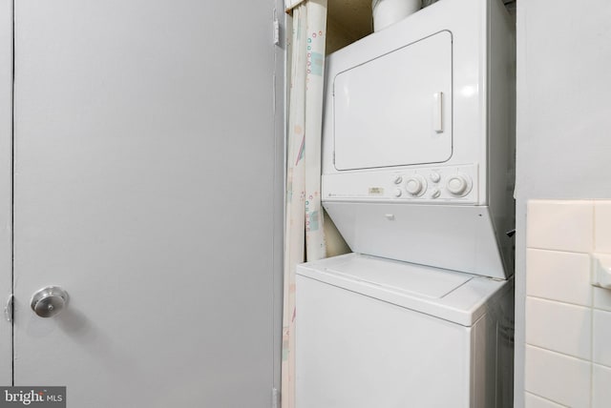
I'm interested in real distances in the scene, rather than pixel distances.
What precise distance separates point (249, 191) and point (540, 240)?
120 centimetres

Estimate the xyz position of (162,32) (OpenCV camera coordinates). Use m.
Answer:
(-0.62, -0.74, 1.17)

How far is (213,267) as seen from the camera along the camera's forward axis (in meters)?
1.34

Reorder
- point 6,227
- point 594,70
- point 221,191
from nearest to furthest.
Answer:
point 594,70 < point 6,227 < point 221,191

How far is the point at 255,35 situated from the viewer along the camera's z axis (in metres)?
1.47

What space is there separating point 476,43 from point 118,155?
146cm

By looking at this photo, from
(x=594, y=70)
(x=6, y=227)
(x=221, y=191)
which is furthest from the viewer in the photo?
(x=221, y=191)

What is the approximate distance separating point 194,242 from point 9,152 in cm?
69

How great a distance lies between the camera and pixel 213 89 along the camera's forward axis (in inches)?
51.9

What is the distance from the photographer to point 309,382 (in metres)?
1.41

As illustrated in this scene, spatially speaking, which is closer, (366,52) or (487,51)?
(487,51)

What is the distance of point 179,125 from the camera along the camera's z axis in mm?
1217

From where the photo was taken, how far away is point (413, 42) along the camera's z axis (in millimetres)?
1217

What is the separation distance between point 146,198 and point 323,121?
1.05 meters

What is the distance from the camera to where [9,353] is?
2.92 ft

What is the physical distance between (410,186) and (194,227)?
1.01m

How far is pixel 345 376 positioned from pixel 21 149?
1.53m

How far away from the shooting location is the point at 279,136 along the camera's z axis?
1581 mm

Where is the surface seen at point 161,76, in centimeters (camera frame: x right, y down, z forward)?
(-62, -55, 117)

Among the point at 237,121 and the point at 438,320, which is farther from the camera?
the point at 237,121

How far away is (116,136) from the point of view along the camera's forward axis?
1066 mm

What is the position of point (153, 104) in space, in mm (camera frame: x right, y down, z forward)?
(-649, -425, 1147)

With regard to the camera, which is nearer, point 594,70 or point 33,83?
point 594,70
